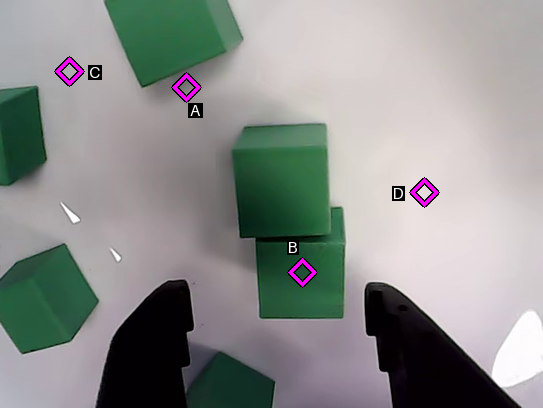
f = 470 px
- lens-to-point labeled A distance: 4.2 in.
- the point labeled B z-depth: 4.3 in.
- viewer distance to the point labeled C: 4.1 in.
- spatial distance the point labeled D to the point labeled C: 3.9 in.
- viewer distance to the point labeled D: 4.5 in.
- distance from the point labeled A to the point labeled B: 2.1 in.
